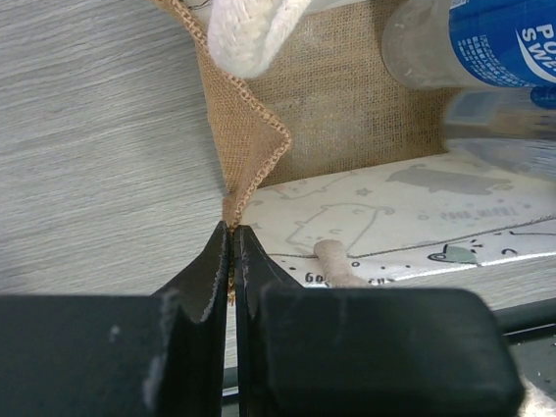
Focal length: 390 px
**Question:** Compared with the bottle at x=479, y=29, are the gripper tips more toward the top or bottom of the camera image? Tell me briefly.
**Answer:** The gripper tips are nearer the bottom of the camera image than the bottle at x=479, y=29.

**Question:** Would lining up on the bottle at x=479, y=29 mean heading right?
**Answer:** Yes.

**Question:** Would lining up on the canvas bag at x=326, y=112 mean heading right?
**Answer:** Yes.

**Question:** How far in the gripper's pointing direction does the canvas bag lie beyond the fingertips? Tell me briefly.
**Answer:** Around 13.3 cm forward.

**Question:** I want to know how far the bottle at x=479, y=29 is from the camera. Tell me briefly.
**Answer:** Around 15.7 cm.

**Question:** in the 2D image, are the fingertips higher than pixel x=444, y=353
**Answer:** Yes.

